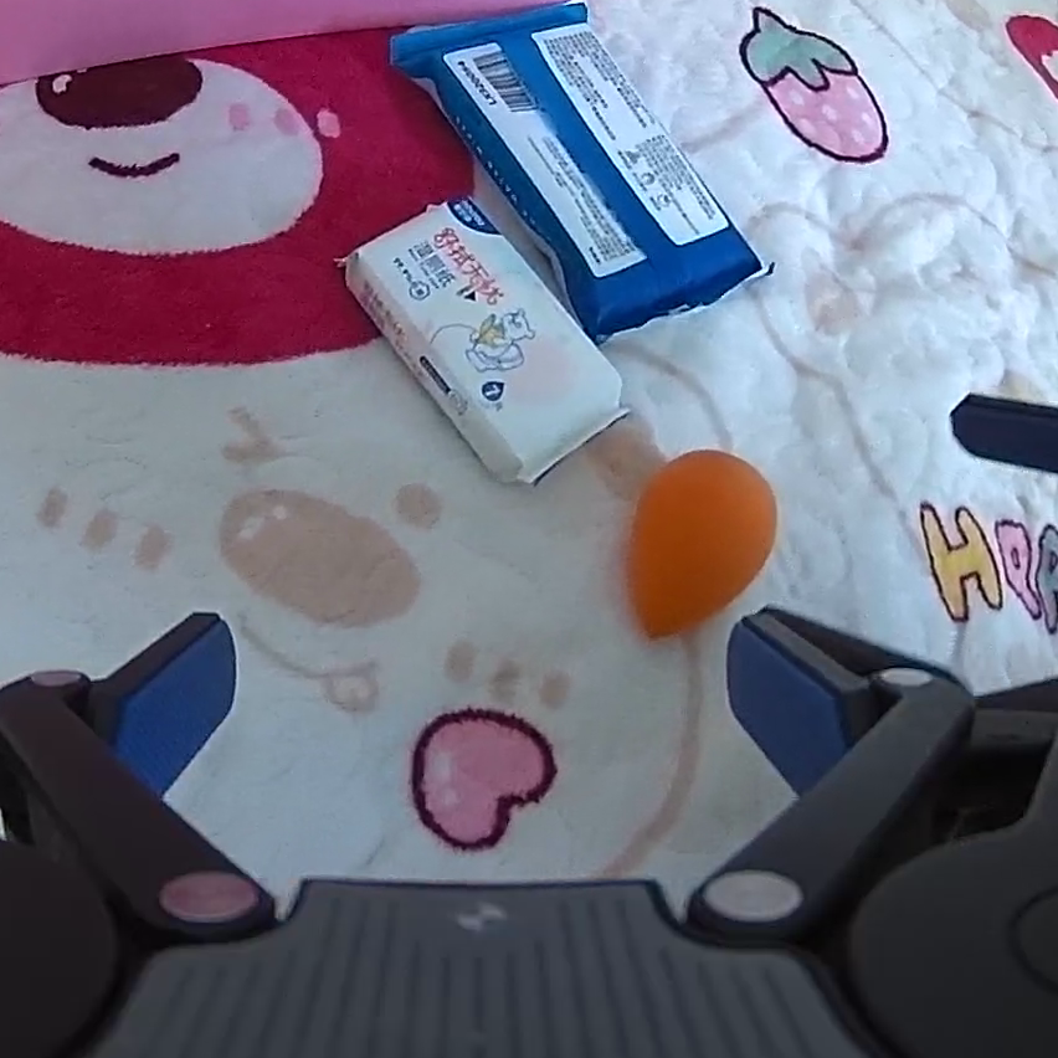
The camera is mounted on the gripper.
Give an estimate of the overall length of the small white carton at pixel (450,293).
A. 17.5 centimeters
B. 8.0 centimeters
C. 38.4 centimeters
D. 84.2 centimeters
B
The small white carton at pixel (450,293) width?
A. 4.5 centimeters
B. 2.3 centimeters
A
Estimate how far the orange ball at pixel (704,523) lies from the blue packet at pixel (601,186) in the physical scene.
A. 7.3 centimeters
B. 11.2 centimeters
B
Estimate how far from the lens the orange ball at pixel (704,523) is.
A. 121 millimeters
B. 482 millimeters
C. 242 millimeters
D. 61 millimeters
C
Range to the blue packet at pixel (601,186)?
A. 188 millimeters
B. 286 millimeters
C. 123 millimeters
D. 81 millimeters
B
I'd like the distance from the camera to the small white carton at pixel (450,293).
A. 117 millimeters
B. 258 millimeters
B
